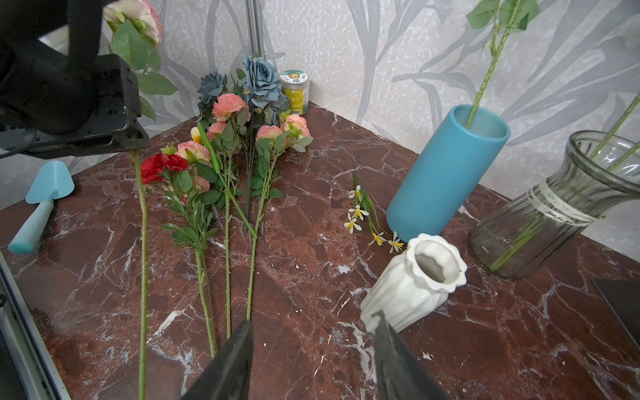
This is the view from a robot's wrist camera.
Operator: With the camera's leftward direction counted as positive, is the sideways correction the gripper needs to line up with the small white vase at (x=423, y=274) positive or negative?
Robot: negative
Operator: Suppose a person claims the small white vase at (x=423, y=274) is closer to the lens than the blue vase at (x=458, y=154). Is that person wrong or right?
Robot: right
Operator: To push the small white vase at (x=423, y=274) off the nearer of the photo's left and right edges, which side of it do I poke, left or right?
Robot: left
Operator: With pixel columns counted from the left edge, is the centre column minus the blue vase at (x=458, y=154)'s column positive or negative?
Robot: negative
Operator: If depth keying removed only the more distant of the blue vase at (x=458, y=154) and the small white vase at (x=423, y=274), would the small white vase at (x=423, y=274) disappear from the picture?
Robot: no
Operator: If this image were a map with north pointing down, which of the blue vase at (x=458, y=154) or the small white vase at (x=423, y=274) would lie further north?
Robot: the small white vase
